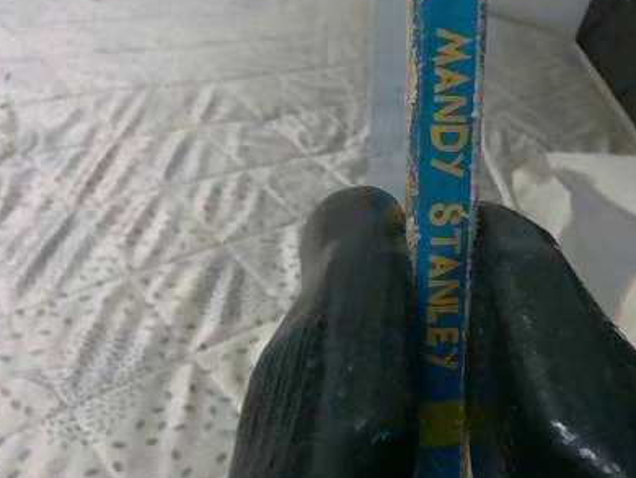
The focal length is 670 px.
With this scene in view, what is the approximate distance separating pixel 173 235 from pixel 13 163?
0.179 m

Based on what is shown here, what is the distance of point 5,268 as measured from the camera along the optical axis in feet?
1.913

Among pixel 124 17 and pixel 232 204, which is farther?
pixel 124 17

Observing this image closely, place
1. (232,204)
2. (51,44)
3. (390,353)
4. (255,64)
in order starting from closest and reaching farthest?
(390,353) → (232,204) → (51,44) → (255,64)

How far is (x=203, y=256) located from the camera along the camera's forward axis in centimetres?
64.4

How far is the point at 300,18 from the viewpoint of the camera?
3.745ft

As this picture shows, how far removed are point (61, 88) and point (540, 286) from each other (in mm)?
823

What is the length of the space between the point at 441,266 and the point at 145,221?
0.612 m

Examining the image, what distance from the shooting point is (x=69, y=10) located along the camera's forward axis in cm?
96.1

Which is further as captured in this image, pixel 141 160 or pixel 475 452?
pixel 141 160

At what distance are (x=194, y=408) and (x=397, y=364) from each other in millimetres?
480

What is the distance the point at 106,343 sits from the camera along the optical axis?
548 mm

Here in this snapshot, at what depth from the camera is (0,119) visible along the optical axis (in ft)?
2.409

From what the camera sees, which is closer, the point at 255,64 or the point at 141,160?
the point at 141,160

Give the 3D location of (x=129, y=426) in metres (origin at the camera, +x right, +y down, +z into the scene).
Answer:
(-0.131, 0.131, 0.498)

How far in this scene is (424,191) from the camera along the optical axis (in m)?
0.076

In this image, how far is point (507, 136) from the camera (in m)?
0.996

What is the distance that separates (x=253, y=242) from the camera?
676 millimetres

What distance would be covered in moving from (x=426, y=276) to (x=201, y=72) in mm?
884

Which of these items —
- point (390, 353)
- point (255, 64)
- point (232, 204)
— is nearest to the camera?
point (390, 353)

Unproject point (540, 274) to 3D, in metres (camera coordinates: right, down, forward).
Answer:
(0.025, 0.004, 0.072)

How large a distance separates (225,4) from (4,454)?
838 mm

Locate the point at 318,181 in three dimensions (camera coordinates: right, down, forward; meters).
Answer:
(0.003, -0.068, 0.784)
